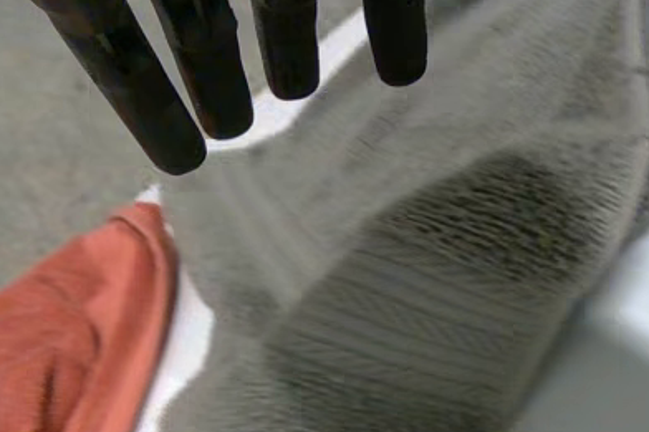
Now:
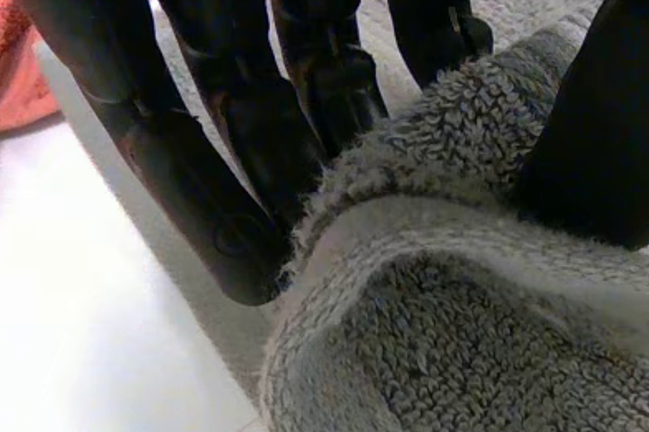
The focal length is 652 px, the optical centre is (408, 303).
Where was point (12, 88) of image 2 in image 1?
out of view
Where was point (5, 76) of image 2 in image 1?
out of view
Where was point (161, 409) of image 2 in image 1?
out of view
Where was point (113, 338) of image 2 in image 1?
out of view
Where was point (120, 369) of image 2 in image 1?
out of view
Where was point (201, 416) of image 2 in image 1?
out of view
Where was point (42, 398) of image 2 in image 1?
out of view
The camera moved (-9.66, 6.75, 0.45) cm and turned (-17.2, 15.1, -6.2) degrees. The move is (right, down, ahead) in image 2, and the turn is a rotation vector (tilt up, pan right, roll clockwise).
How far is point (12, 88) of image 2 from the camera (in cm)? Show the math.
In image 1: out of view, so can't triangulate
Depth: about 23.8 cm
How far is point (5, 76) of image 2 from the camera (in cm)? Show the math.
In image 1: out of view, so can't triangulate
Depth: about 24.2 cm
